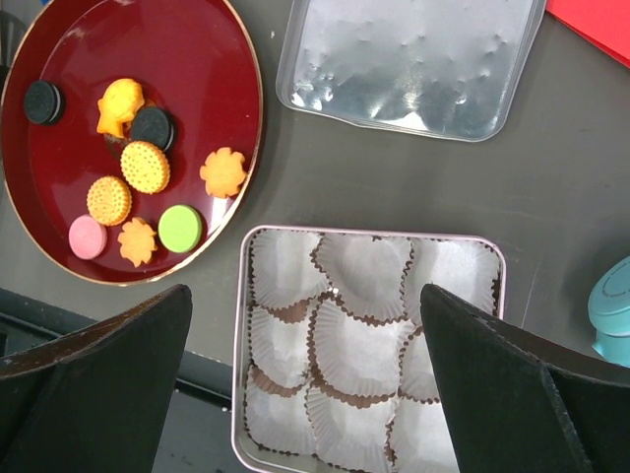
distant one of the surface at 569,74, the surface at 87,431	surface at 569,74
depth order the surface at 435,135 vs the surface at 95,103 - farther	surface at 95,103
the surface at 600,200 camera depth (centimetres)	26.9
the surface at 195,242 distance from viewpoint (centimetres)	35.1
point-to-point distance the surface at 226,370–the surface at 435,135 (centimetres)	27.9
